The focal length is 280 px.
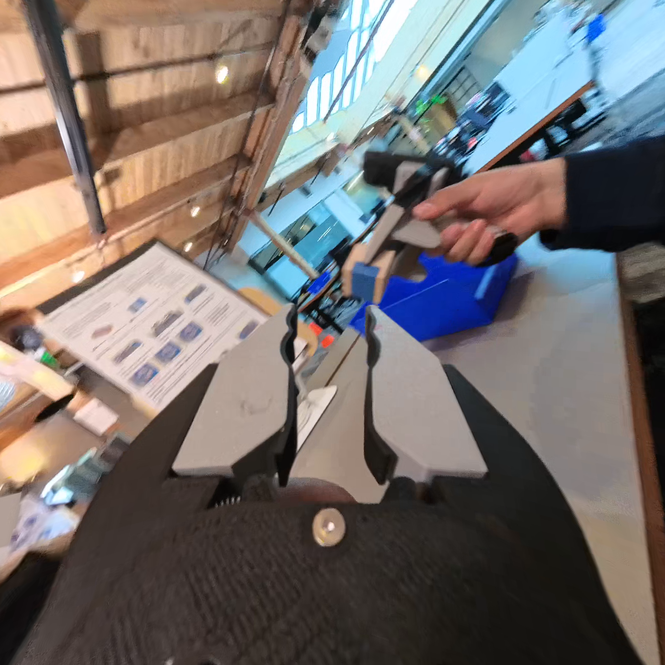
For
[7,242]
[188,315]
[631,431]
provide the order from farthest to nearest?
[7,242]
[188,315]
[631,431]

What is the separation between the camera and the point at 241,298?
649 mm

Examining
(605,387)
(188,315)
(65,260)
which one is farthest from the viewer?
(65,260)

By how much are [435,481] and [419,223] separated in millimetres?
264

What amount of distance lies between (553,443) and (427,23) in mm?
7178

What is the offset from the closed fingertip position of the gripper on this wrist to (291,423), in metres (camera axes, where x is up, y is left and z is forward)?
(-0.038, 0.010, -0.079)

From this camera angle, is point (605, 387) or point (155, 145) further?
point (155, 145)

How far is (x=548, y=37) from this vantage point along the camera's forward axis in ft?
7.759

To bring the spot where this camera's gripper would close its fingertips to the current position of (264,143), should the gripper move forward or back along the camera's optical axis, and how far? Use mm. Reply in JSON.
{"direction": "forward", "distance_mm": 4680}

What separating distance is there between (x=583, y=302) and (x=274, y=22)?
5.064 metres

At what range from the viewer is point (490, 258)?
0.972 feet

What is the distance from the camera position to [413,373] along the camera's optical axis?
0.090 metres

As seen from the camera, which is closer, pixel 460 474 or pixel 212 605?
pixel 212 605

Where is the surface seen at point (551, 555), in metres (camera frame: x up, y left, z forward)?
(-0.040, -0.039, 0.050)

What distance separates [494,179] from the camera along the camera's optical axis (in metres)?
0.262

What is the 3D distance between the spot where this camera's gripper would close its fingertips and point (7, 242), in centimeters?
453.8

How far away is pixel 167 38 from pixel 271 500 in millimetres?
4093

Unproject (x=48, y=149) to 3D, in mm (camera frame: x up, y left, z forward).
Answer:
(1694, 2622, 2578)

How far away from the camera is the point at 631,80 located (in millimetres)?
2861

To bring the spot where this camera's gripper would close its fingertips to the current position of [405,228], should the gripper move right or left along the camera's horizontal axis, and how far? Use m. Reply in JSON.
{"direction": "right", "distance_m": 0.071}

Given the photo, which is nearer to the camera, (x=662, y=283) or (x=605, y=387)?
(x=605, y=387)

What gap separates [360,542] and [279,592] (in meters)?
0.014

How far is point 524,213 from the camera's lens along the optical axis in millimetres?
271

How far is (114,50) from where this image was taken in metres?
2.357

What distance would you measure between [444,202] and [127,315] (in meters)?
0.616

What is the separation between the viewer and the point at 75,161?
2359 millimetres

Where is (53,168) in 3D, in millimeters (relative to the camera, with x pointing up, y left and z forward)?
(1514, 2570, 2570)
